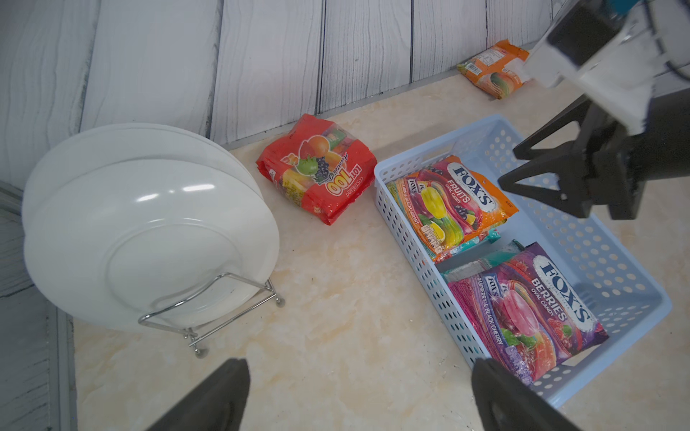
To bring the tool in line with the basket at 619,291, nudge it right.
The sideways correction needed to align the end effector with the red candy bag at 317,163 is 5.7 cm left.
Measured along the approach axis, the fingertips are short of the basket by 20.3 cm.
The gripper's remaining advance to be level with the red candy bag at 317,163 is 32.3 cm.
